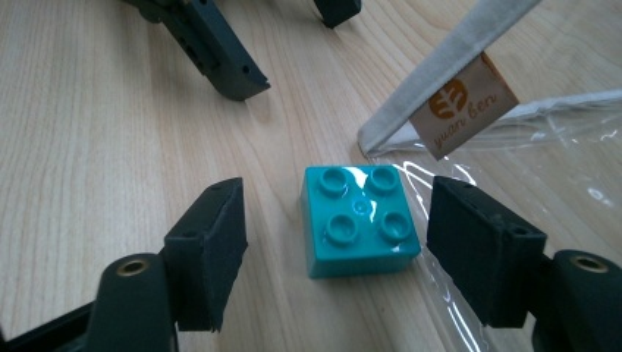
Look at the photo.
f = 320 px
Let me check the distance from the teal four-stud brick located at 358,219 to the orange label located at 461,103. Report lengths in cm. Reply in plain English. The distance from the teal four-stud brick located at 358,219 to the orange label located at 461,103 is 4.7 cm.
Is the breadth of the orange label located at 461,103 smaller than 4 cm? Yes
real length of the orange label located at 461,103 in cm? Reply in plain English. The length of the orange label located at 461,103 is about 3.0 cm.
